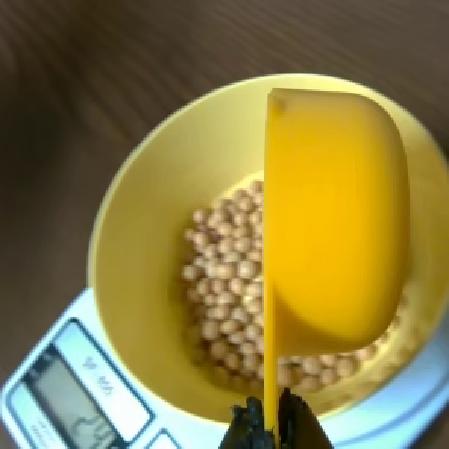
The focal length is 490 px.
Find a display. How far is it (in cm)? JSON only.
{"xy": [84, 423], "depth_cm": 21.8}
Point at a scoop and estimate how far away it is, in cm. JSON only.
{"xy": [335, 175], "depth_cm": 9.8}
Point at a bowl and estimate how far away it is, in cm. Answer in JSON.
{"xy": [197, 158], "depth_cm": 19.1}
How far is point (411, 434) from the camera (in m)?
0.178
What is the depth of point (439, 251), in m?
0.139
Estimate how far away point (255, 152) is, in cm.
19.5
